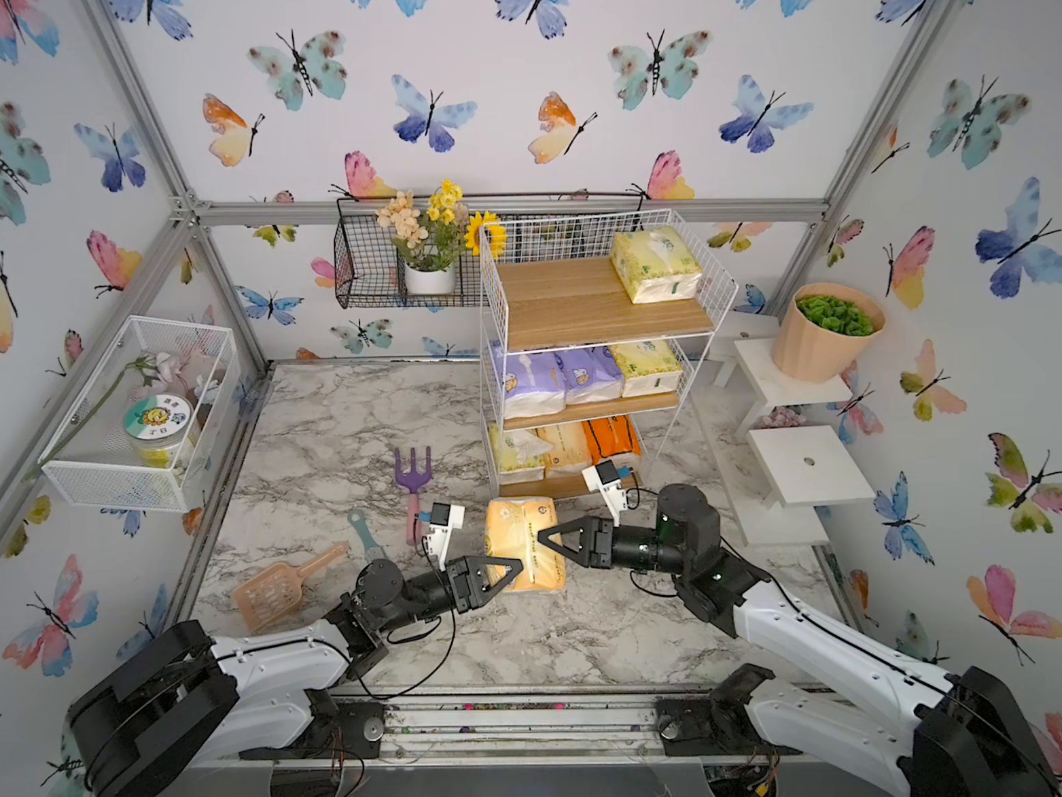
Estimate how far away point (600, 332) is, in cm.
69.5
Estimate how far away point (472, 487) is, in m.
1.023
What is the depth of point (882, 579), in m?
0.878
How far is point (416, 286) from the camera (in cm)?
94.3
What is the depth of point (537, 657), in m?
0.820
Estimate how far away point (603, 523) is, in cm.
66.7
